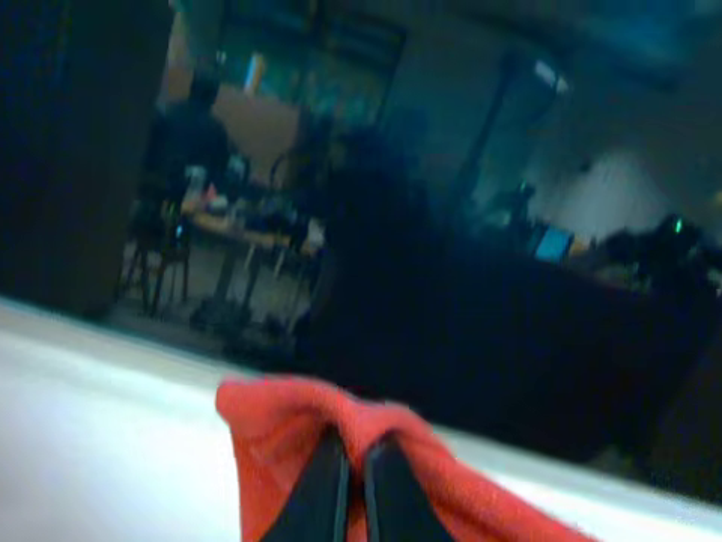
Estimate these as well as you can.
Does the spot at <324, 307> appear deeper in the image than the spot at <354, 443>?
Yes.
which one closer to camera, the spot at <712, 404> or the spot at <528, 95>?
The spot at <528, 95>.
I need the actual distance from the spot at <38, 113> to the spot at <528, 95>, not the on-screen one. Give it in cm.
39.2 cm.
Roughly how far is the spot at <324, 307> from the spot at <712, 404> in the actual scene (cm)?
37.0 cm.
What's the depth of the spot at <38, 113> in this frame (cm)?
39.1 cm.
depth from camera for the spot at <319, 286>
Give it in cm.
42.6 cm.
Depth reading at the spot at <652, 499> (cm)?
45.0 cm.
